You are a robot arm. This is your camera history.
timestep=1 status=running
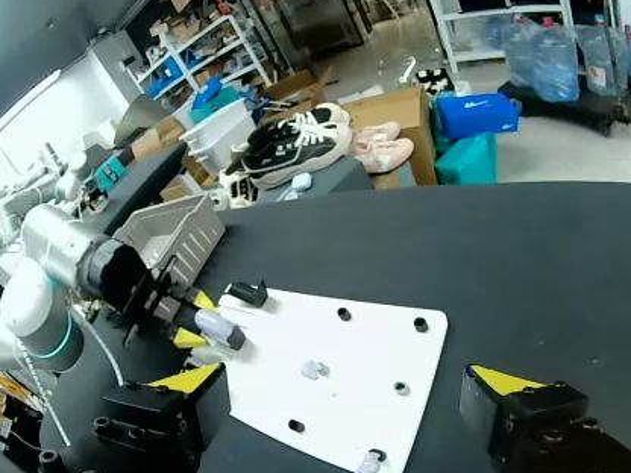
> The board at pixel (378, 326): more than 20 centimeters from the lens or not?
yes
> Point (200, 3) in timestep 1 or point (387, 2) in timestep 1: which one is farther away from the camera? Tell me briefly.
The farther one is point (387, 2) in timestep 1.
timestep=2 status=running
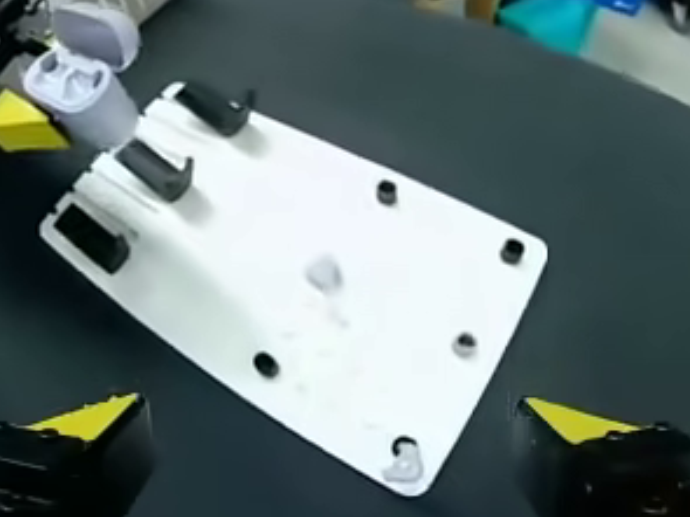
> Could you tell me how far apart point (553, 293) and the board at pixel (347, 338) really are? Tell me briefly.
approx 11.9 centimeters
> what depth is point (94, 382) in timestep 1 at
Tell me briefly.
Roughly 45.9 centimeters.
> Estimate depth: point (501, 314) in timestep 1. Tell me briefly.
24.4 centimeters.
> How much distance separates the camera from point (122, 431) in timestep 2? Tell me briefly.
It's roughly 8.4 centimeters from the lens.
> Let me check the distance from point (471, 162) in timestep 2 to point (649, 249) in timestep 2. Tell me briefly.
It's about 13.1 centimeters.
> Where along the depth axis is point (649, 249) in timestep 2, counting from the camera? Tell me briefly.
It's roughly 27.0 centimeters from the lens.
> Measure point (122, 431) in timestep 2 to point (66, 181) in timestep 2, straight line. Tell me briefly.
31.0 centimeters
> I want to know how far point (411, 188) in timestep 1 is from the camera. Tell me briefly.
Roughly 42.0 centimeters from the viewpoint.
